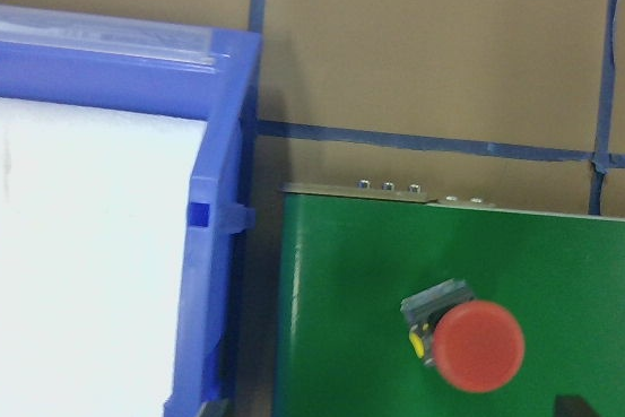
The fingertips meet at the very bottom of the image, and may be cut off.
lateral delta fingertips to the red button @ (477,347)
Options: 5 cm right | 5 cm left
5 cm right
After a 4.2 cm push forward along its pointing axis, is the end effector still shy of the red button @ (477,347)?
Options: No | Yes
Yes
